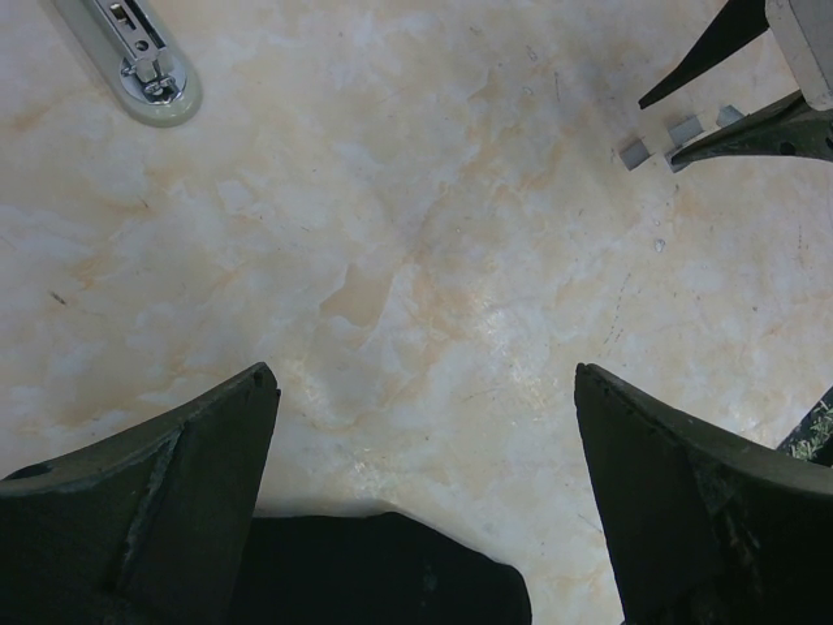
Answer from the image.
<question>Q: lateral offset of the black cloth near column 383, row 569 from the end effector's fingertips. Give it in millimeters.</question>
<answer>20 mm left</answer>
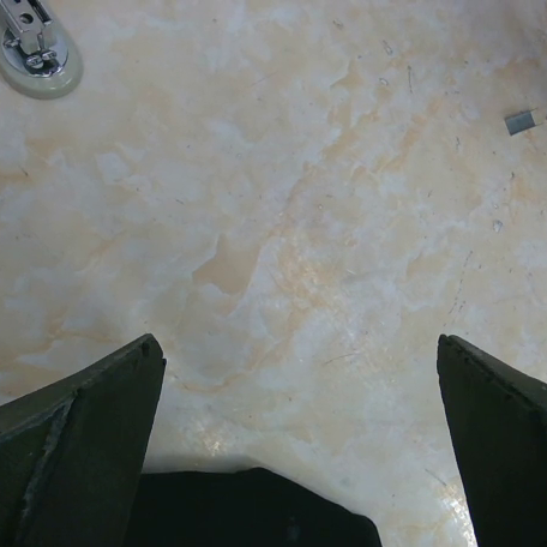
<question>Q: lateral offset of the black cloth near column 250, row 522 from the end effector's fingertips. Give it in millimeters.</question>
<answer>25 mm left</answer>
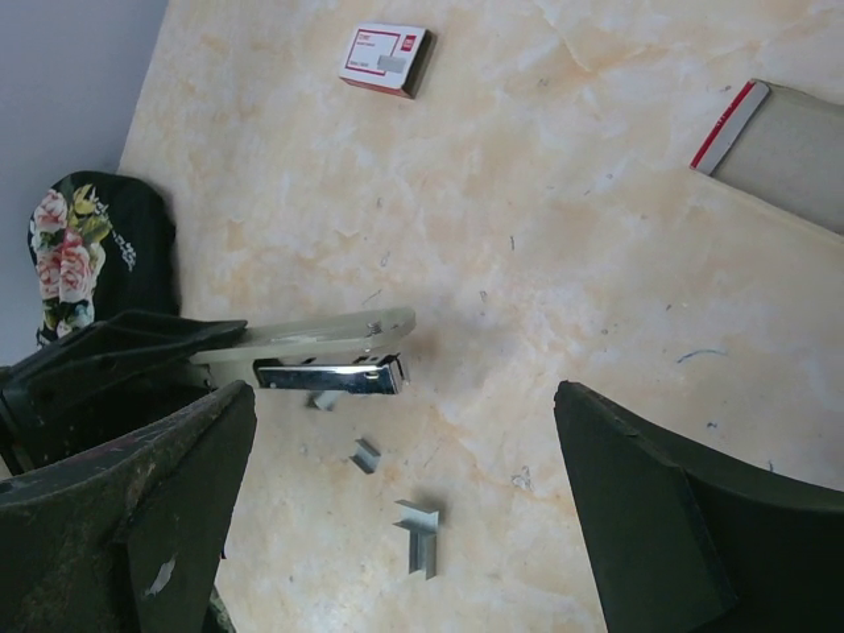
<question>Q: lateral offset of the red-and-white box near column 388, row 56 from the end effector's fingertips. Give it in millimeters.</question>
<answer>16 mm left</answer>
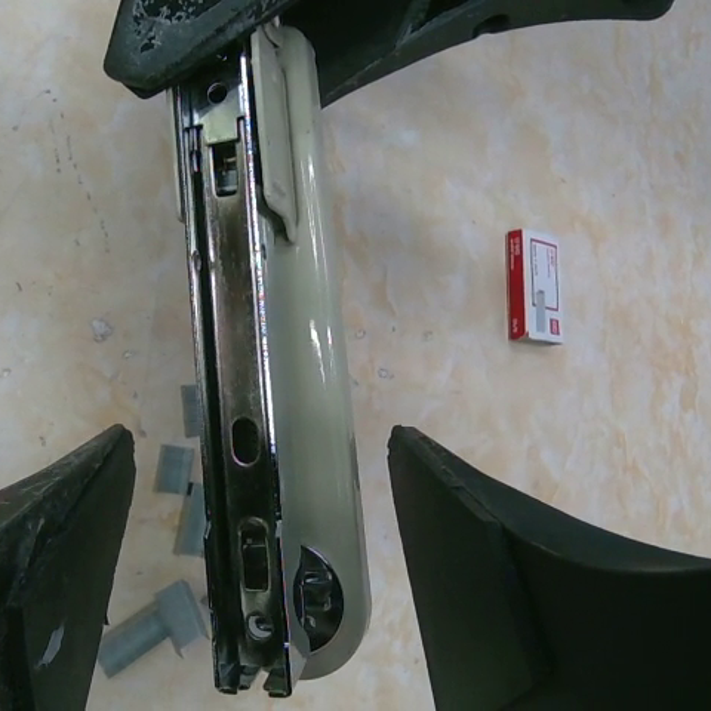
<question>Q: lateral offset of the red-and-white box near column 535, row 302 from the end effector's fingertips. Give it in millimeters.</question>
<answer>159 mm right</answer>
